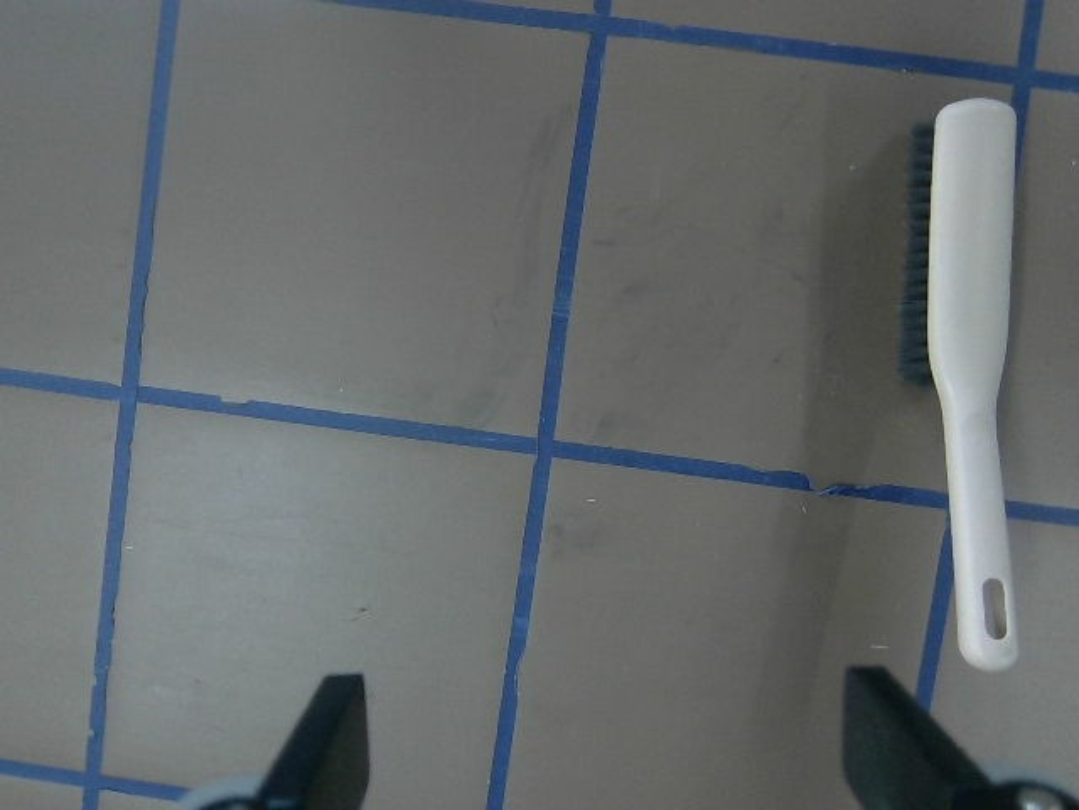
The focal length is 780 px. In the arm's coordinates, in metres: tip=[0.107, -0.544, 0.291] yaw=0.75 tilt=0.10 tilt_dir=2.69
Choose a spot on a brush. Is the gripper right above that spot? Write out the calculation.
Brush: at (953, 307)
Spot straight below the gripper: (583, 503)
Error right in the image ≈ 0.185 m
Error up in the image ≈ 0.103 m
Image right, in the arm's axes = (cos(yaw), sin(yaw)) = (cos(0.75), sin(0.75)) = (0.732, 0.682)
Image up, in the arm's axes = (-sin(yaw), cos(yaw)) = (-0.682, 0.732)
Move = error right · image right + error up · image up = 0.185 · (0.732, 0.682) + 0.103 · (-0.682, 0.732) = (0.065, 0.202) m
Target = tip + move = (0.107, -0.544) + (0.065, 0.202) = (0.172, -0.342) m
Distance to move = √(0.065² + 0.202²) = 0.212 m
Lined up (within 0.02 m)? 0.212 ≥ 0.02, so no
